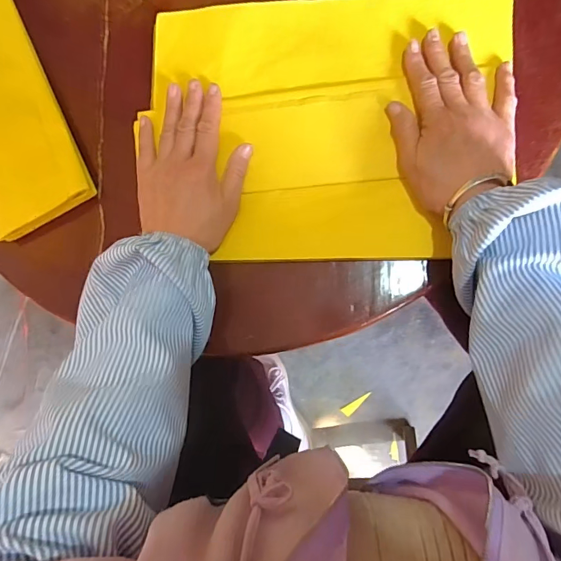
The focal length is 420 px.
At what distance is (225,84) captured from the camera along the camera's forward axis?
1.414 ft

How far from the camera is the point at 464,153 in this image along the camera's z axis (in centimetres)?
35.8

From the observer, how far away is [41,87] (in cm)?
46.0

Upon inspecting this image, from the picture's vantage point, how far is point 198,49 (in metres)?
0.437

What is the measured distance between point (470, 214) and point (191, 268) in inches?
9.18

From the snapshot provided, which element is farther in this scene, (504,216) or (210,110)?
(210,110)

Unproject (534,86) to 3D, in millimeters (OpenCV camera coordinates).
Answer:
(248, -190, 409)

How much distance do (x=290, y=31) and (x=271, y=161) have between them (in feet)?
0.474

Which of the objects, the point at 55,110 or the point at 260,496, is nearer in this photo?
the point at 260,496

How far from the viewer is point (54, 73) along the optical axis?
482mm

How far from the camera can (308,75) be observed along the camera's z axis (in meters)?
0.424

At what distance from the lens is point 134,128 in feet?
1.426

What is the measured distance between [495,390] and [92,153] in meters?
0.453

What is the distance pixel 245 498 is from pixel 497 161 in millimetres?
333

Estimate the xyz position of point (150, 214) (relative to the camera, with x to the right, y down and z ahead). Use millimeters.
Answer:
(-124, -63, 401)

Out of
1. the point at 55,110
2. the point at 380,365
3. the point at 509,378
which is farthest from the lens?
the point at 380,365

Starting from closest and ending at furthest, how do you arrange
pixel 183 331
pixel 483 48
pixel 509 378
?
pixel 509 378 < pixel 183 331 < pixel 483 48

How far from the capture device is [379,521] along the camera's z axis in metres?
0.263

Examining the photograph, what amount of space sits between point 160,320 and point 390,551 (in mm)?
227

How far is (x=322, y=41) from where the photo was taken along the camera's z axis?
424mm

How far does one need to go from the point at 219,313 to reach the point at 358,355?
49.5cm

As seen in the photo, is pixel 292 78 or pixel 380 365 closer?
pixel 292 78

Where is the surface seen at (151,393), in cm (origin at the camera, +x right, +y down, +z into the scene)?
(-10.1, 8.8, 32.7)
